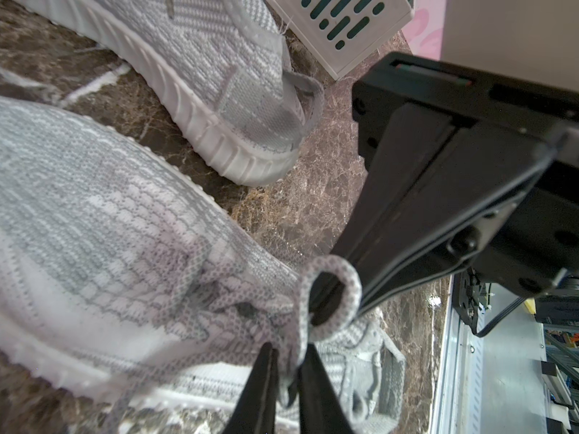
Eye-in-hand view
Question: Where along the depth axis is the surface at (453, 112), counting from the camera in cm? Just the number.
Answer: 8.4

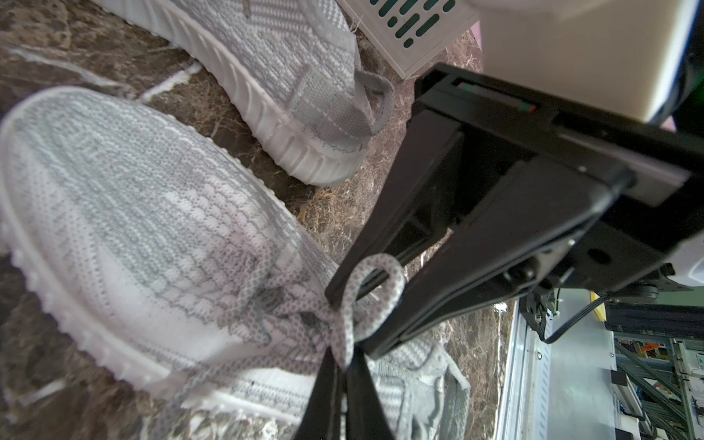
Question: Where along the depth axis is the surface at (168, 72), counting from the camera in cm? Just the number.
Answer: 13.5

